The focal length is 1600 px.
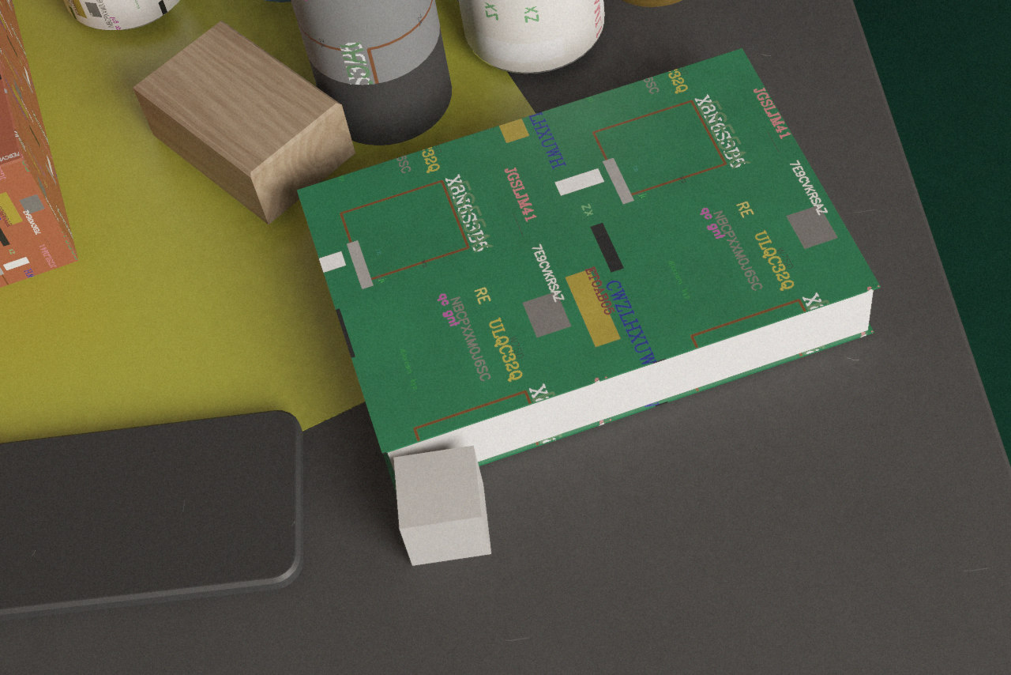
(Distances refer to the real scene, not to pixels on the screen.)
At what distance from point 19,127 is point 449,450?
0.235 metres

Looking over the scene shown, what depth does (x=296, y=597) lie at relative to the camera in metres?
0.603

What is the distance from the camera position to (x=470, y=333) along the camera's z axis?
0.622m

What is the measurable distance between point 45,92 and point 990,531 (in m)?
0.474

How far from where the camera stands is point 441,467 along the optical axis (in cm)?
59.3

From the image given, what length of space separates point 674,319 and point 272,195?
0.191 meters

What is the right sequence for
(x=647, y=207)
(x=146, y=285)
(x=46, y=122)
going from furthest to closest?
(x=46, y=122), (x=146, y=285), (x=647, y=207)

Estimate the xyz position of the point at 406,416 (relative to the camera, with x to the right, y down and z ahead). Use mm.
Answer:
(-37, 30, 604)

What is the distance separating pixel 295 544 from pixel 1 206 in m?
0.194

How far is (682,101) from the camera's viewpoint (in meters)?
0.677

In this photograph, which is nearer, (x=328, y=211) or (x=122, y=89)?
(x=328, y=211)

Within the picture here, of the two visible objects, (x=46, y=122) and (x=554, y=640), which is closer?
(x=554, y=640)

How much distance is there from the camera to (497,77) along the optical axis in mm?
739

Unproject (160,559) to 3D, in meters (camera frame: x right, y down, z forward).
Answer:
(-0.131, 0.084, 0.608)

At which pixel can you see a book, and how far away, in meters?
(584, 264), 0.634 meters

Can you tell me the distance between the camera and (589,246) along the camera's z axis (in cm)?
63.9

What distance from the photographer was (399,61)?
2.244ft

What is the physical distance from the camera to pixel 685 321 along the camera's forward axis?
61.4cm
